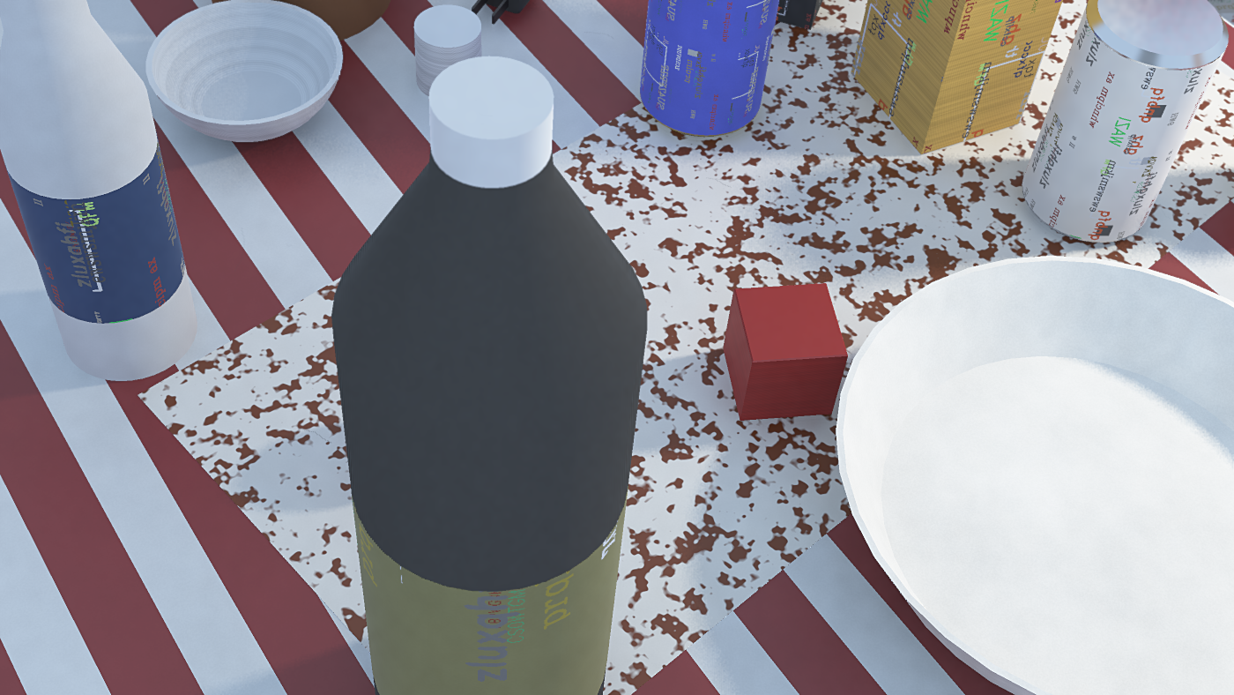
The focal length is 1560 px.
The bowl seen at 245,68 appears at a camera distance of eighty-three centimetres.
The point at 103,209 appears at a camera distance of sixty-two centimetres.
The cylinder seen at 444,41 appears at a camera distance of eighty-one centimetres.
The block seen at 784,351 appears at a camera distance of sixty-eight centimetres.
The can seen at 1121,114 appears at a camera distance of seventy-three centimetres.
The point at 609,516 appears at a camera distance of forty-seven centimetres.
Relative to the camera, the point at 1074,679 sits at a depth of sixty-three centimetres.
